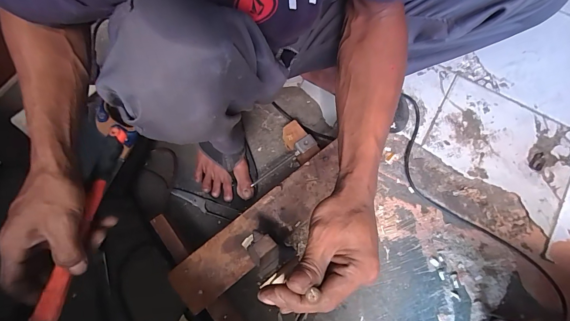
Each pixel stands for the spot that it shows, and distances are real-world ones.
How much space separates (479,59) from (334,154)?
458mm

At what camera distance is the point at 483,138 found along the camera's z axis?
0.67m

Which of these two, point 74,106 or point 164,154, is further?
point 164,154

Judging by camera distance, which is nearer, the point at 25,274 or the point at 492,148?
the point at 25,274

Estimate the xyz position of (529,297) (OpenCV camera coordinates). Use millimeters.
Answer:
(462, 259, 587)

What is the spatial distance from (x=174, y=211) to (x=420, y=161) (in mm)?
524

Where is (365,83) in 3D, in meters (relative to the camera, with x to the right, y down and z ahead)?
(0.090, -0.087, 0.349)

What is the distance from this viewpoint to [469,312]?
58.2 cm

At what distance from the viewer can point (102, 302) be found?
0.57 meters

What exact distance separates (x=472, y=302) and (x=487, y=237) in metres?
0.13

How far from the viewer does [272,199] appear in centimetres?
53.5

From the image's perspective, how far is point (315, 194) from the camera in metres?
0.54

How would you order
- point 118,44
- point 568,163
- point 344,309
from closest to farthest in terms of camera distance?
1. point 118,44
2. point 344,309
3. point 568,163

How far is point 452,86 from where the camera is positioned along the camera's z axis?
705 mm

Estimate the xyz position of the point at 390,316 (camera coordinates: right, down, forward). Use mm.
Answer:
(196, 290, 580)

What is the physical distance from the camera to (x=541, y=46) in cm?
73.2

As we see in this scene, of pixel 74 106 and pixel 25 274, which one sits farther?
pixel 74 106

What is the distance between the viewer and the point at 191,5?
0.23m

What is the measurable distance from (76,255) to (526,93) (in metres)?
0.88

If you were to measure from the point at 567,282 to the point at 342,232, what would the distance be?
0.59m

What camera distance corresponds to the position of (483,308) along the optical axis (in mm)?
580

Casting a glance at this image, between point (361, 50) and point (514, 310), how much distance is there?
0.58 metres

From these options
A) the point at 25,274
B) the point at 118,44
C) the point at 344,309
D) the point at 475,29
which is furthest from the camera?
the point at 344,309
